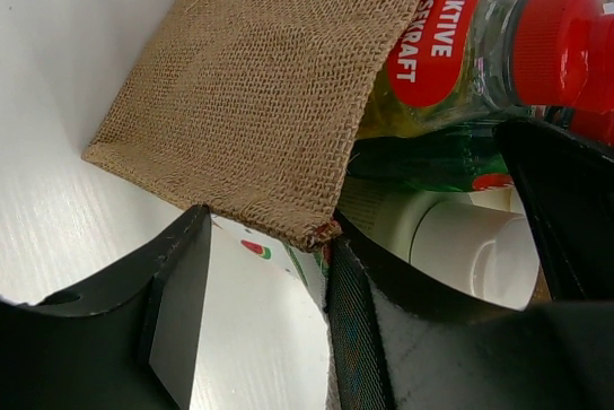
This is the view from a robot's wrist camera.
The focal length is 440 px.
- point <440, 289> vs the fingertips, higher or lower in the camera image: lower
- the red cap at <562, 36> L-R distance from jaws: right by 7.1cm
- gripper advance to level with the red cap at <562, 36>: 0.8cm
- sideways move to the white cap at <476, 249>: right by 8.0cm
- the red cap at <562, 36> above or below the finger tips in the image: above
